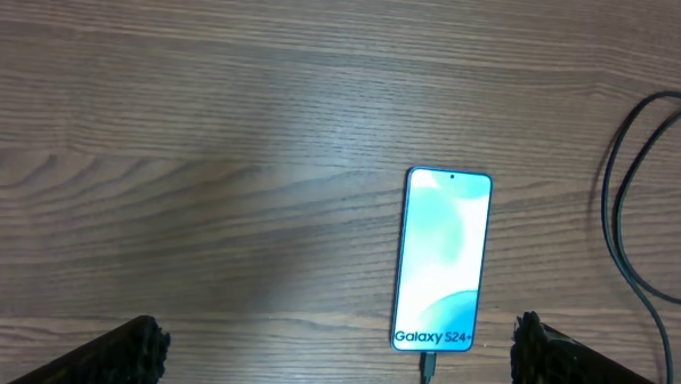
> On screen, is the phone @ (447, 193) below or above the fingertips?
Above.
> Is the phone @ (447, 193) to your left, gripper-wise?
Nope.
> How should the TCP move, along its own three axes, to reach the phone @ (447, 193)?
Right 88 millimeters; down 55 millimeters; forward 214 millimeters.
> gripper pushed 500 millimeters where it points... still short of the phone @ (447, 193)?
Nope.
